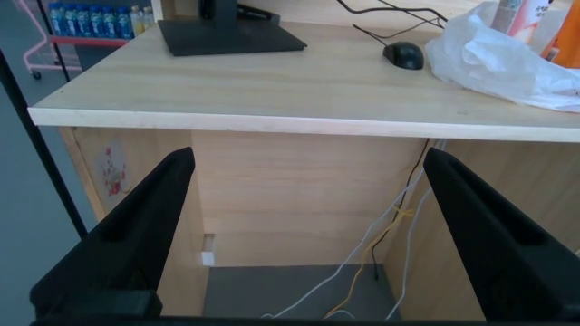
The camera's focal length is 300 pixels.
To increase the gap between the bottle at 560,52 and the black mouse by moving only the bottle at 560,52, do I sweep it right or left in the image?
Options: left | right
right
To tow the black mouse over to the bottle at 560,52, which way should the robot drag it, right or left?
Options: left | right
right
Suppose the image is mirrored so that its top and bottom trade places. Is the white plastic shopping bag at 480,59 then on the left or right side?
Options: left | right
right
